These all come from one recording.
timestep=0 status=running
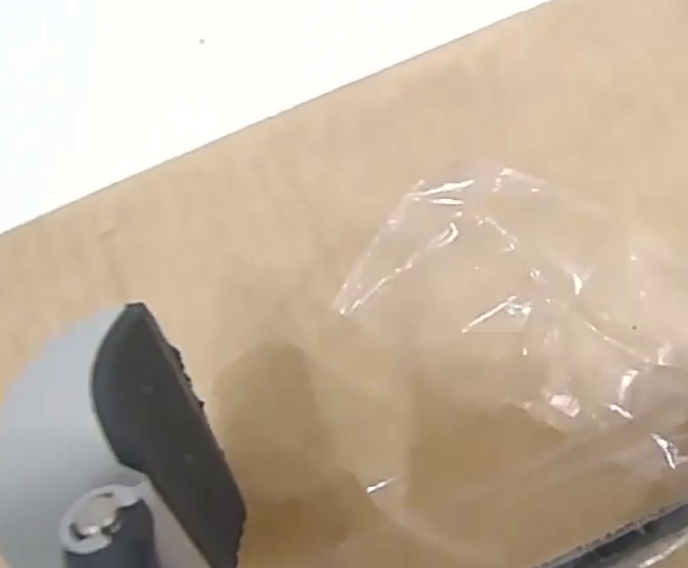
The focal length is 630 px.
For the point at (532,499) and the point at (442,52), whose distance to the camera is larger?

The point at (442,52)

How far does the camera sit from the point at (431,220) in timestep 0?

140 mm

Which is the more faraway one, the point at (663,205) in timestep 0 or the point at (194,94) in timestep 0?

The point at (194,94) in timestep 0

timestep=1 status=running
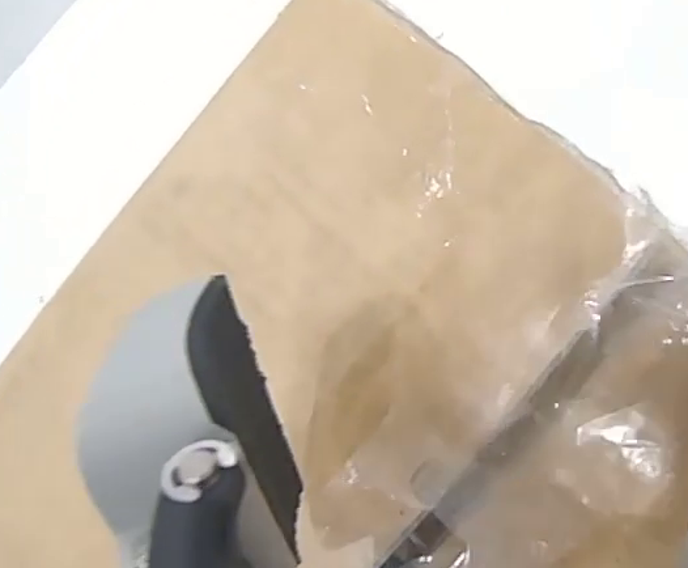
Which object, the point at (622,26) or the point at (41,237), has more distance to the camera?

The point at (41,237)

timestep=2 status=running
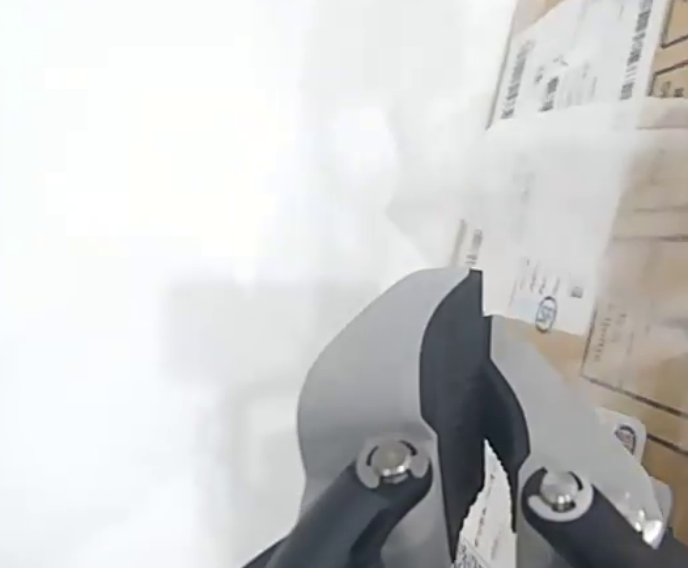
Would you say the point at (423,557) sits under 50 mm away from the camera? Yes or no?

No

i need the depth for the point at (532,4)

214 mm

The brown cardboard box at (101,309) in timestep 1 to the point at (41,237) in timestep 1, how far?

279 mm

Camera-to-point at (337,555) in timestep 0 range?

129 mm

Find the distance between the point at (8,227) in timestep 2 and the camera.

204 mm

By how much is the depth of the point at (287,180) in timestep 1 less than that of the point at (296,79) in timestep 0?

176 mm

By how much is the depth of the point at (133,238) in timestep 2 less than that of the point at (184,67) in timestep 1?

203 mm

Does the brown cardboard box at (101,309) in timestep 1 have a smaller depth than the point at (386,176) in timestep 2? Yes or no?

Yes

